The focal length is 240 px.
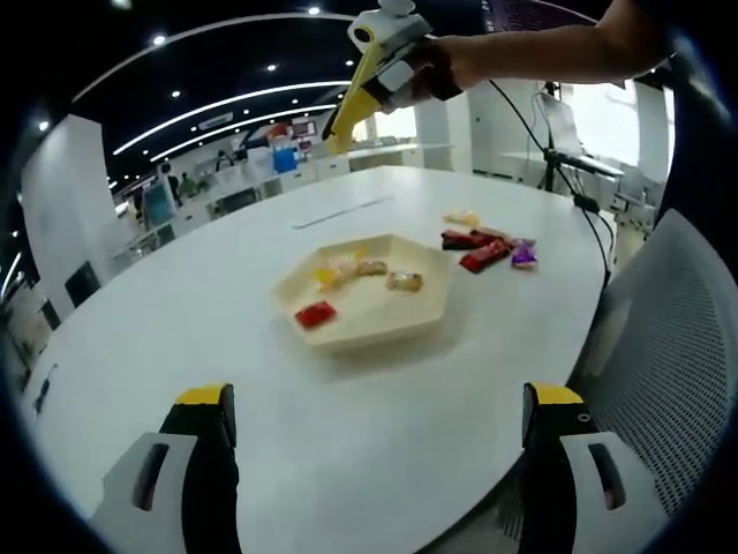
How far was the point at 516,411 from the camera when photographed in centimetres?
15.0

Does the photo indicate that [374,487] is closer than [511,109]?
Yes

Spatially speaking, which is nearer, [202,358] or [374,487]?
[374,487]

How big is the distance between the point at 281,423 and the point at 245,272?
321 mm

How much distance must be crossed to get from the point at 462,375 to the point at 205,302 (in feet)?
1.29

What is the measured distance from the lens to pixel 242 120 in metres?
4.68

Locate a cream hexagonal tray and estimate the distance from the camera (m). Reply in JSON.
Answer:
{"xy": [367, 324], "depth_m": 0.253}

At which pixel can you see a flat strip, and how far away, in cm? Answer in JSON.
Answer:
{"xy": [341, 211], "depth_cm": 62.2}

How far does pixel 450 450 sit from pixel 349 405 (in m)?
0.09

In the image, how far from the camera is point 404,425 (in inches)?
6.31

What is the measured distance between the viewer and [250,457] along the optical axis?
13.8 centimetres

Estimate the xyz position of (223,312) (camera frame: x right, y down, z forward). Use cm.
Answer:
(-23.0, 4.4, 31.0)

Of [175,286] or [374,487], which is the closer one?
[374,487]

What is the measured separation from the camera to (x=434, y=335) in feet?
0.77

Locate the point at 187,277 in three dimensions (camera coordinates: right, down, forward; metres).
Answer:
(-0.437, -0.011, 0.436)

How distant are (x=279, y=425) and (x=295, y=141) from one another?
5.67 metres

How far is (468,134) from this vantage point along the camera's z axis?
3622 millimetres

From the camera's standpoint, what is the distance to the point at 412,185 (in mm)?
802

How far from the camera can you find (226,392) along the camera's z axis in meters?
0.08
